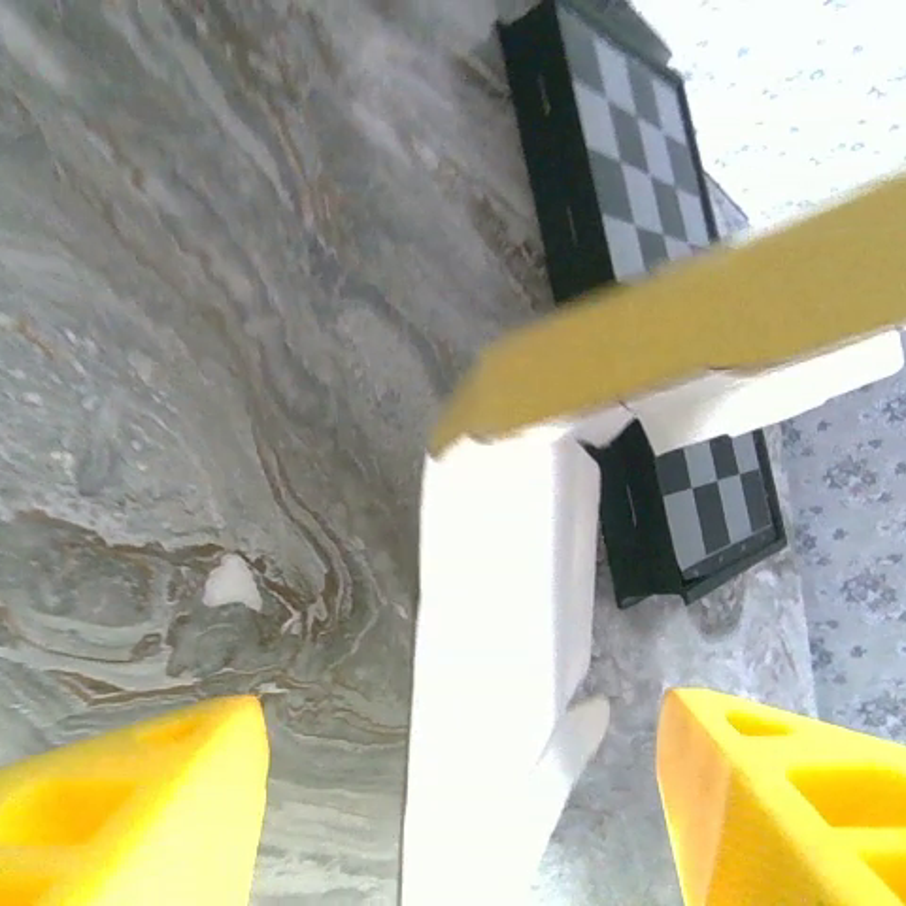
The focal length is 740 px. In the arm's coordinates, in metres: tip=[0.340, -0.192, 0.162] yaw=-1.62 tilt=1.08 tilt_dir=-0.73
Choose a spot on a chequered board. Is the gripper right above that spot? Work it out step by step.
Chequered board: at (608, 134)
Where the gripper would land: (8, 711)
Offset right in the picture ~ 0.255 m
Offset up in the picture ~ 0.319 m
Picture right, in the arm's axes = (cos(yaw), sin(yaw)) = (cos(-1.62), sin(-1.62)) = (-0.049, -0.999)
Picture up, in the arm's axes = (-sin(yaw), cos(yaw)) = (0.999, -0.049)
Move = offset right * picture right + offset up * picture up = 0.255 * (-0.049, -0.999) + 0.319 * (0.999, -0.049) = (0.306, -0.270) m
Goal = tip + move = (0.340, -0.192) + (0.306, -0.270) = (0.646, -0.462) m
Distance to move = sqrt(0.306**2 + (-0.270)**2) = 0.408 m
Lined up (within 0.02 m)? 0.408 >= 0.02, so no
